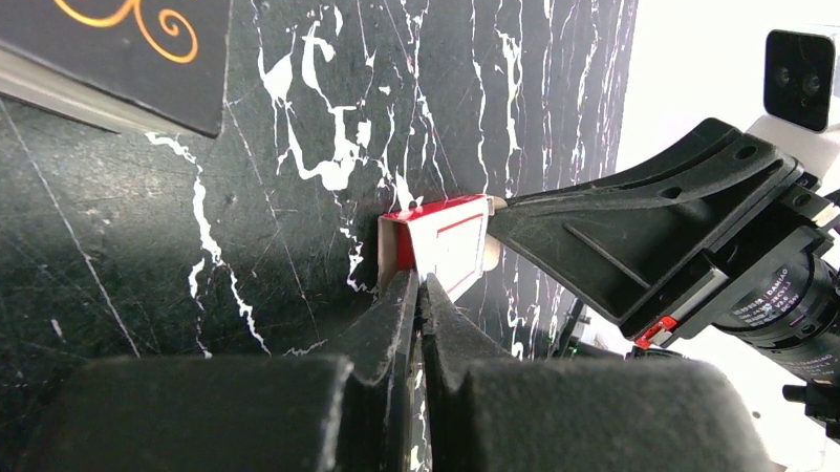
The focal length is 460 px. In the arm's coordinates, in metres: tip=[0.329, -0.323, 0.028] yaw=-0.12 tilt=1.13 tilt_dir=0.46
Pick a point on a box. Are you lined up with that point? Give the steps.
Box: pixel (445, 243)
Spot straight below the gripper: (386, 270)
Gap right in the image ≈ 0.016 m
Gap up in the image ≈ 0.007 m
Image right, in the arm's axes = (cos(yaw), sin(yaw)) = (cos(-0.12), sin(-0.12)) = (0.993, -0.120)
Image up, in the arm's axes = (-sin(yaw), cos(yaw)) = (0.120, 0.993)
Move = gap right × image right + gap up × image up = 0.016 × (0.993, -0.120) + 0.007 × (0.120, 0.993) = (0.017, 0.005) m
New position = tip + move = (0.329, -0.323) + (0.017, 0.005) = (0.346, -0.318) m
Distance to move = √(0.017² + 0.005²) = 0.018 m
Lined up (within 0.02 m)? 0.018 < 0.02, so yes
